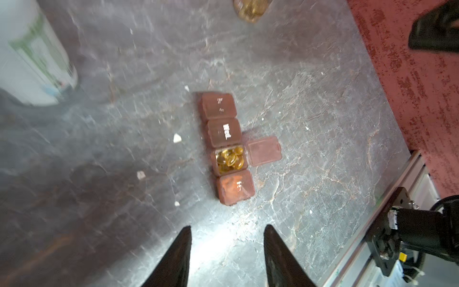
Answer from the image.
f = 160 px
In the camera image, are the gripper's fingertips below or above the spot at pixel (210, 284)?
above
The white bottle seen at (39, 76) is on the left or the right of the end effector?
left
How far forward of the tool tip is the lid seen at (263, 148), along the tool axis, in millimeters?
103
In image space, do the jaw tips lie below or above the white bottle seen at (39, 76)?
below
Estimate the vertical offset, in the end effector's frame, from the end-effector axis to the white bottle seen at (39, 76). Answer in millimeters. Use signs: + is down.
-77
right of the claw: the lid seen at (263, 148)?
yes
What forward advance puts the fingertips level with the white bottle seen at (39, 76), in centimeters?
5.3
